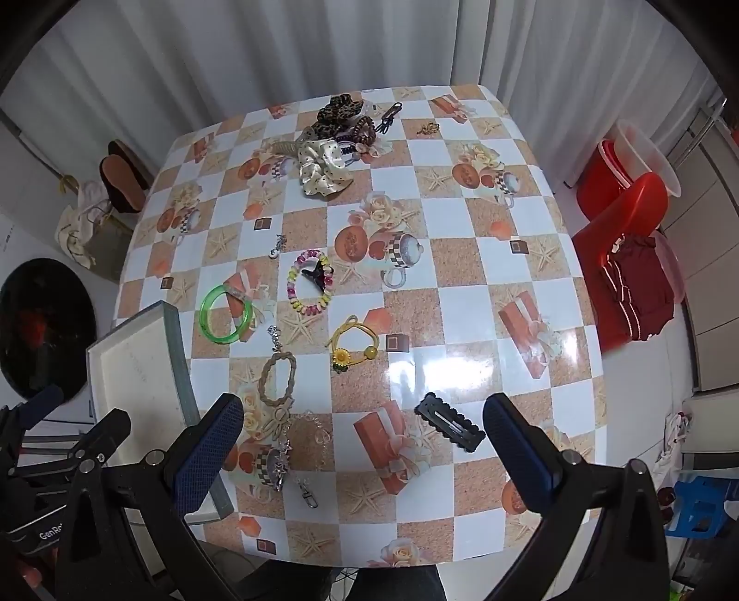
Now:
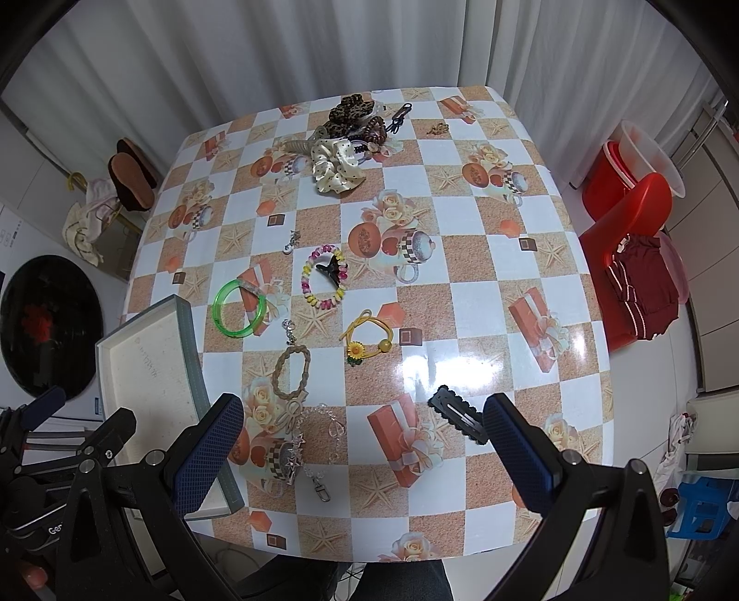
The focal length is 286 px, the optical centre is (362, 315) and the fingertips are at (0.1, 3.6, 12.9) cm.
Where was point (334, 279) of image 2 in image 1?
[319, 285]
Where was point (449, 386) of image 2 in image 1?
[436, 393]
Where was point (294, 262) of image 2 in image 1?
[280, 267]
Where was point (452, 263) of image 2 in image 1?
[441, 267]
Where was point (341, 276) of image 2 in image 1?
[326, 282]
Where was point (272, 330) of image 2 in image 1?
[258, 336]
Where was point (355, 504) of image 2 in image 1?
[343, 510]
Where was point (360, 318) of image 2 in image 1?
[346, 324]
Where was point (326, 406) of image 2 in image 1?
[312, 413]
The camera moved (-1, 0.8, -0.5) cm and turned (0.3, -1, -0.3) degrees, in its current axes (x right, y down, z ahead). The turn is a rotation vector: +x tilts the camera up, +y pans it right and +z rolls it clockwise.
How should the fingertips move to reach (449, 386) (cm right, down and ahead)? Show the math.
In image 1: (436, 393)
Lens distortion: small
Without the rotation = (436, 393) rotated by (-0.3, 1, 0.3) degrees = (441, 395)
Shift in y = 395 - 386 = 9 px, too small to triangulate
Depth by eye ~ 29.1 cm
Right of the camera ~ 9.4 cm
Down from the camera ~ 7.7 cm
Offset = (right, down, depth) - fingertips = (9.4, 7.7, 29.1) - (0.1, 3.6, 12.9) = (9.3, 4.1, 16.2) cm
Between the fingers? no
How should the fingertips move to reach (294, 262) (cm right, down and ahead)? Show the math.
In image 1: (280, 267)
Lens distortion: small
Without the rotation = (280, 267) rotated by (-0.3, 1, 0.3) degrees = (286, 268)
Shift in x = 286 - 294 = -8 px, too small to triangulate
Depth by eye ~ 35.4 cm
Right of the camera ~ -8.6 cm
Down from the camera ~ -6.8 cm
Offset = (right, down, depth) - fingertips = (-8.6, -6.8, 35.4) - (0.1, 3.6, 12.9) = (-8.7, -10.4, 22.5) cm
Between the fingers? no
